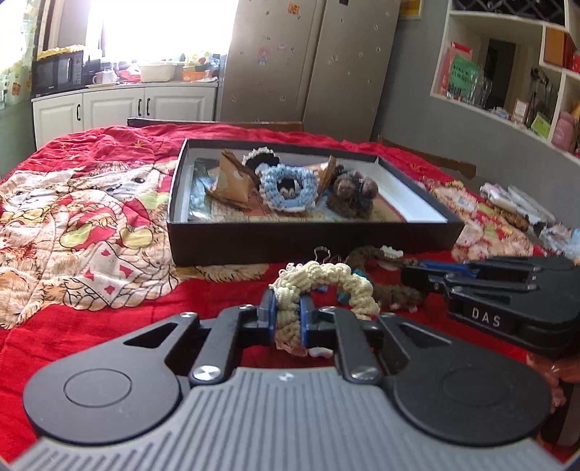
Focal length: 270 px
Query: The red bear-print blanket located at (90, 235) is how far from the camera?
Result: ~19.8 centimeters.
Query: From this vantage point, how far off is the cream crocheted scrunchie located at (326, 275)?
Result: ~15.6 centimeters.
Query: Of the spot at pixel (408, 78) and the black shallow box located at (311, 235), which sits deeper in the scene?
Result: The spot at pixel (408, 78).
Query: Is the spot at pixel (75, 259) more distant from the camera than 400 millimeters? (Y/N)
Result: N.
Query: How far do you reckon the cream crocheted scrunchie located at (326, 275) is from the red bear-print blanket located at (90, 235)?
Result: ~20.7 centimeters.
